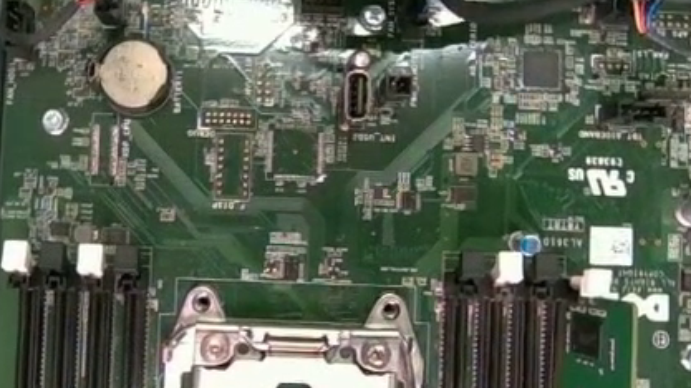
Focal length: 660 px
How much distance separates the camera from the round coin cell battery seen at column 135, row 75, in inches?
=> I'd say 7.6 inches.
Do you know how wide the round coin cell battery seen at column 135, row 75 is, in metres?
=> 0.021 metres or so.
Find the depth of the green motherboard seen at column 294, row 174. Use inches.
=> It's about 7.8 inches away.
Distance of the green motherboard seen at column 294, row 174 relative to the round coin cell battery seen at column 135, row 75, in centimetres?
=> 5.5 centimetres or so.
